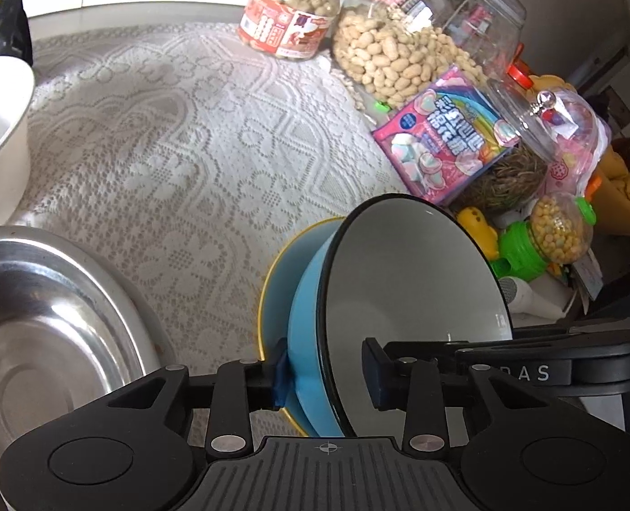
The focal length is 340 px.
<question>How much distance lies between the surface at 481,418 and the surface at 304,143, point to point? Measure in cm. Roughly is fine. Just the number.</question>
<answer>31</answer>
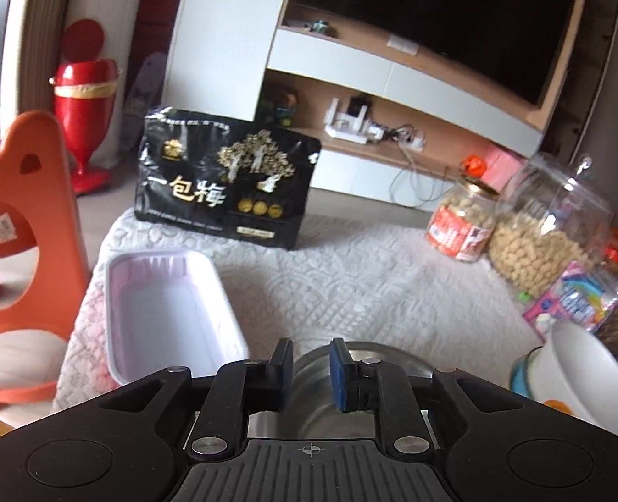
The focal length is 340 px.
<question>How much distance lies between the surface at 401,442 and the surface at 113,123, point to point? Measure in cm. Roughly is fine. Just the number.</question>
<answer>171</answer>
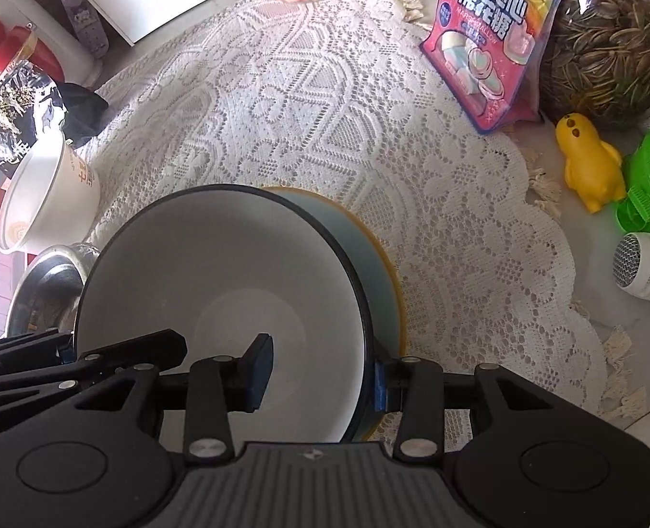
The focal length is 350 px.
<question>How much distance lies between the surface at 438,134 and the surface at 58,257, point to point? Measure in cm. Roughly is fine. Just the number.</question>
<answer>33</answer>
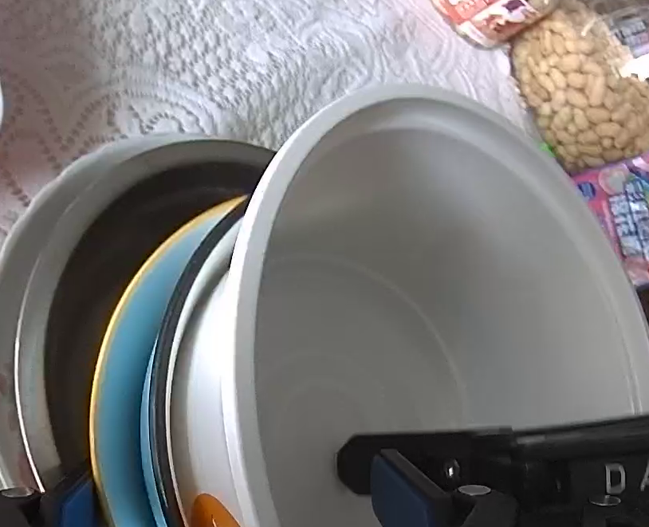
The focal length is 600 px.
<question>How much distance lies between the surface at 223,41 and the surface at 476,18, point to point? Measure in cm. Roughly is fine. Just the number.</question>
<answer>31</answer>
